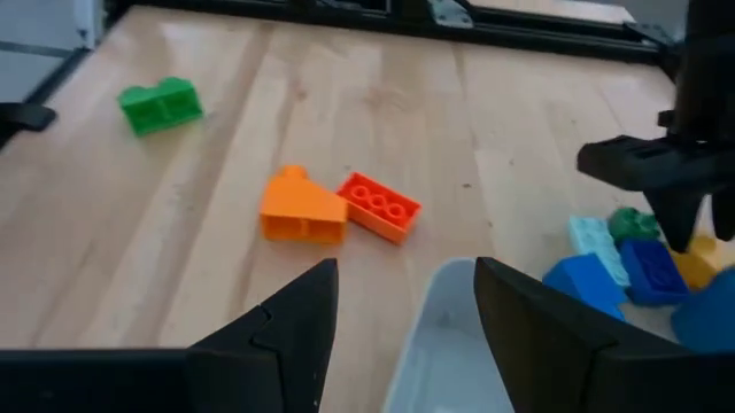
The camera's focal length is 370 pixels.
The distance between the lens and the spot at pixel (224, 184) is 12.4 inches.
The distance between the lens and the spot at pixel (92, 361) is 1.3 inches.
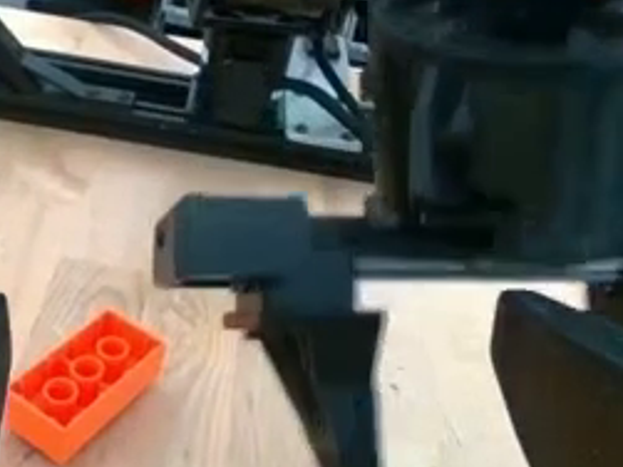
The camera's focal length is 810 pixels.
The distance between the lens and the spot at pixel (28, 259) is 15.3 inches.
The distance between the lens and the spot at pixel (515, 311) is 4.2 inches.
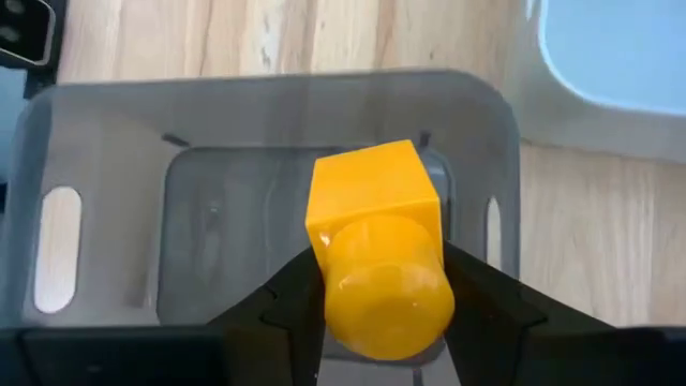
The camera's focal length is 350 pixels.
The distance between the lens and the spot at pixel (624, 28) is 7.0 inches.
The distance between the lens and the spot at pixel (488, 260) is 7.3 inches.
